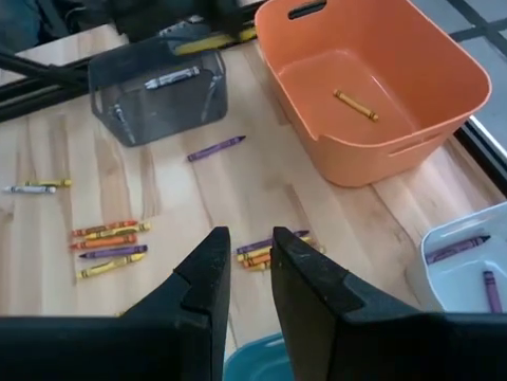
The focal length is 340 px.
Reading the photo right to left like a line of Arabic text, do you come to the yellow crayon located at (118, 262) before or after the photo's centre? after
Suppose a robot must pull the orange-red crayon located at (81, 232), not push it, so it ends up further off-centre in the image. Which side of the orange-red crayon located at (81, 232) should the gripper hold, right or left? left
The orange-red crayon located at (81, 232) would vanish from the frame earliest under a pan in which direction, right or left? right
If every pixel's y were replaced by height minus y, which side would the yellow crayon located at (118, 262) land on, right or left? left
